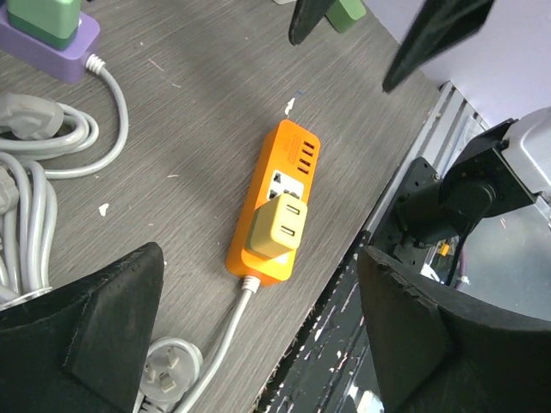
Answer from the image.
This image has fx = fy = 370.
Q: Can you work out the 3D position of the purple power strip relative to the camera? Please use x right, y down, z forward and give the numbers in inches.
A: (-6.2, -4.4, 11.3)
